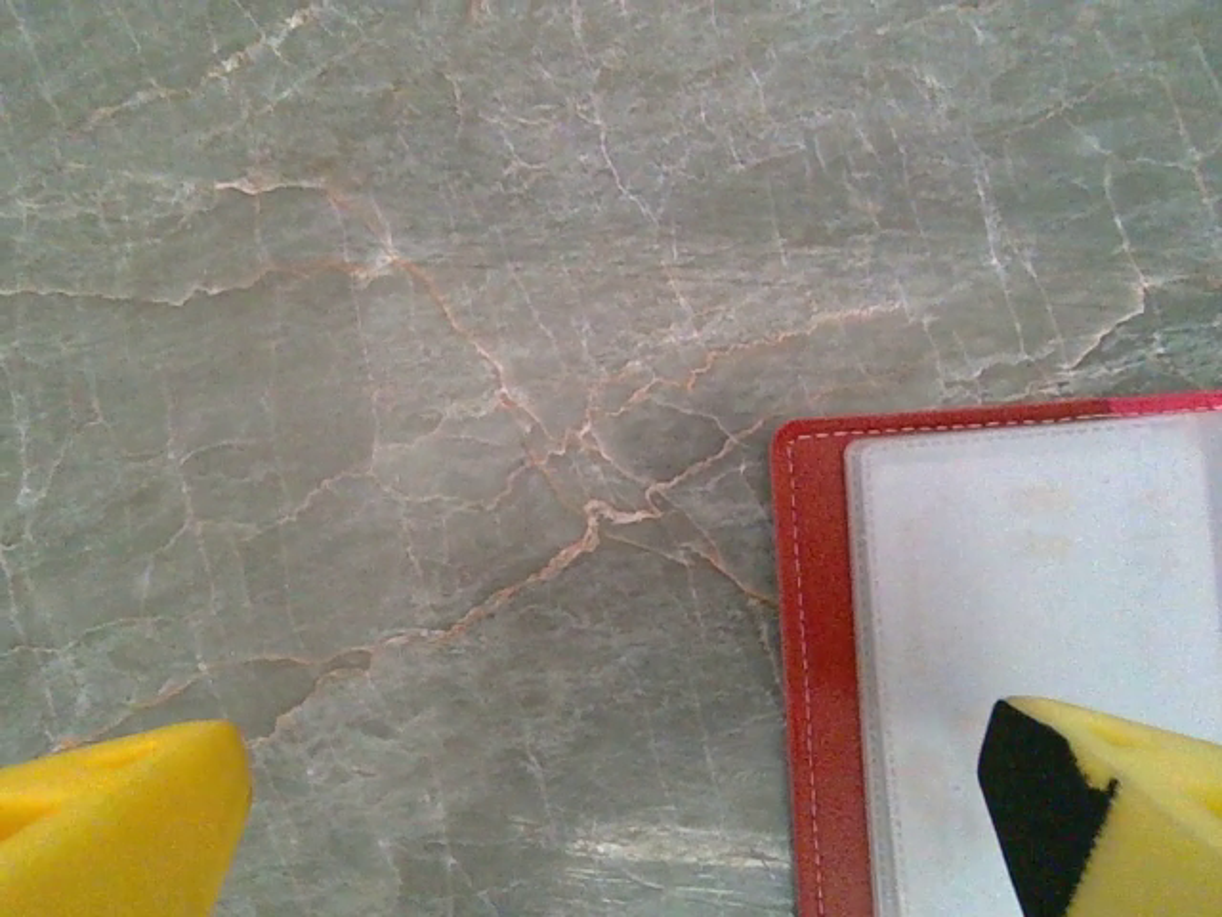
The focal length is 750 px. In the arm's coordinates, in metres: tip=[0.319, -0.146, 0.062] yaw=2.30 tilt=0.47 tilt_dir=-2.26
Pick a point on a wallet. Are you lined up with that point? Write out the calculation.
Wallet: pixel (978, 554)
Going straight down, the gripper lands at: (635, 644)
Error right in the image ≈ 0.063 m
Error up in the image ≈ 0.017 m
Image right, in the arm's axes = (cos(yaw), sin(yaw)) = (cos(2.30), sin(2.30)) = (-0.666, 0.746)
Image up, in the arm's axes = (-sin(yaw), cos(yaw)) = (-0.746, -0.666)
Move = error right × image right + error up × image up = 0.063 × (-0.666, 0.746) + 0.017 × (-0.746, -0.666) = (-0.055, 0.036) m
Target = tip + move = (0.319, -0.146) + (-0.055, 0.036) = (0.264, -0.110) m
Length of the move = √((-0.055)² + 0.036²) = 0.066 m
Lined up (within 0.02 m)? 0.066 ≥ 0.02, so no
